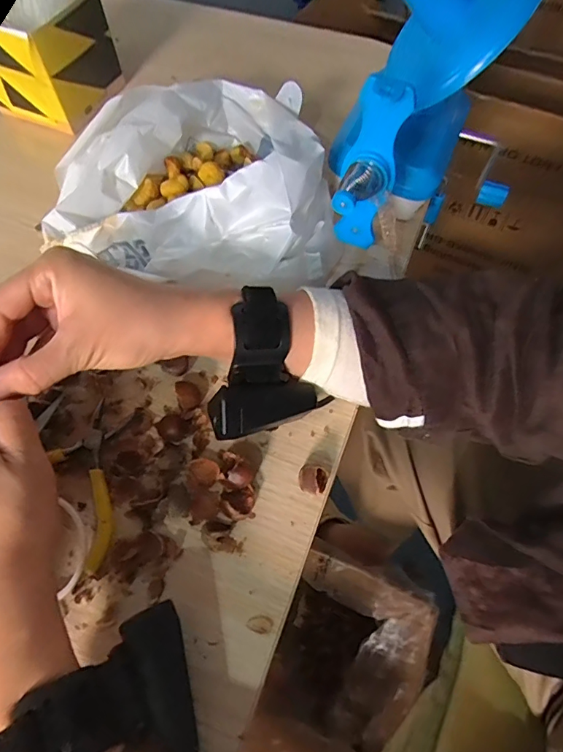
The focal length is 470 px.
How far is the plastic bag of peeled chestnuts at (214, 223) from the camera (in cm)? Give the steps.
Endpoints: (40, 221), (332, 219)
Real span ≈ 25.2 cm
Apparent span = √((332 − 40)² + (221 − 219)²) = 292 px
Depth = focal length × real span ÷ apparent span = 470 × 25.2 ÷ 292 = 40.6 cm
